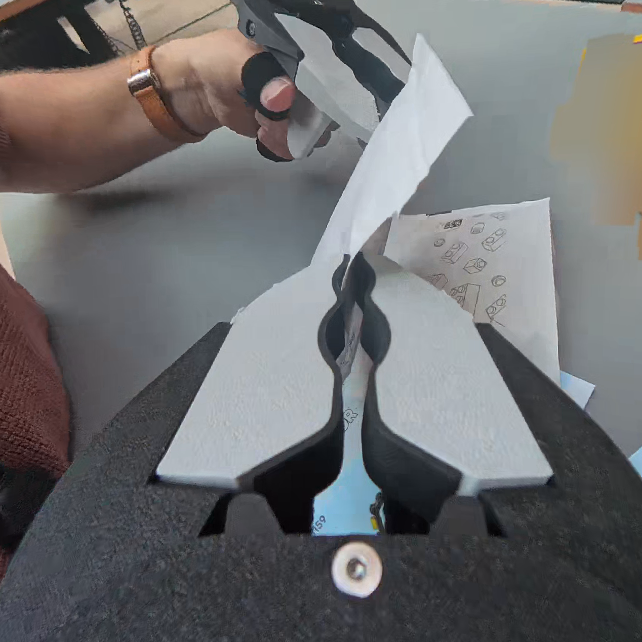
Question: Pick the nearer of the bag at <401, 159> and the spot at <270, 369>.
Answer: the spot at <270, 369>

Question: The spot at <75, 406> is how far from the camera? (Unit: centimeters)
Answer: 27.5 centimeters

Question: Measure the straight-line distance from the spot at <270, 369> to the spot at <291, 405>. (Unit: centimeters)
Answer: 1.0 centimeters

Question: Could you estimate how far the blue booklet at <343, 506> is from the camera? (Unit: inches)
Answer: 7.4 inches

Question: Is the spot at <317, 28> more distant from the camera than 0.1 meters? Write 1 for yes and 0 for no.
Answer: 1

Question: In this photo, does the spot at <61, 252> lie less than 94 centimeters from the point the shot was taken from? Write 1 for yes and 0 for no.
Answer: 1

